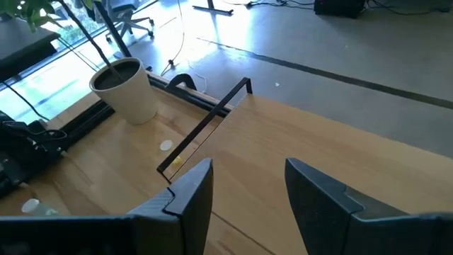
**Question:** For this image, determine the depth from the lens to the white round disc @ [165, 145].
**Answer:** The white round disc @ [165, 145] sits 21.9 in from the camera.

